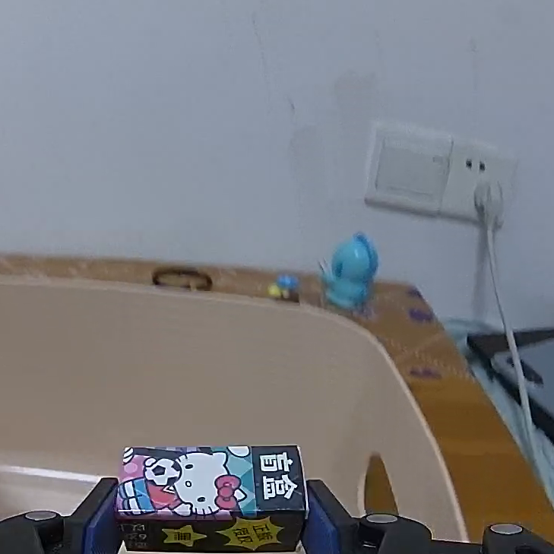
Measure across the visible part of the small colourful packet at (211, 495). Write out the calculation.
Physical size ≈ 2.6 cm
Edge pixels: (211, 446), (211, 552)
Size in pixels = 552 − 446 = 106 px
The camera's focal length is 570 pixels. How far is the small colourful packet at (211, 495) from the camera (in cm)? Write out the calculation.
Depth = focal length × physical size ÷ size in pixels = 570 × 2.6 ÷ 106 = 14.0 cm
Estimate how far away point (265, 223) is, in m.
0.584
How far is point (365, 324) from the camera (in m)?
0.517
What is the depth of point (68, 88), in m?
0.502
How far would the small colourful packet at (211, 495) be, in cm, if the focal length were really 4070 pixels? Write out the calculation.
Depth = focal length × physical size ÷ size in pixels = 4070 × 2.6 ÷ 106 = 99.8 cm
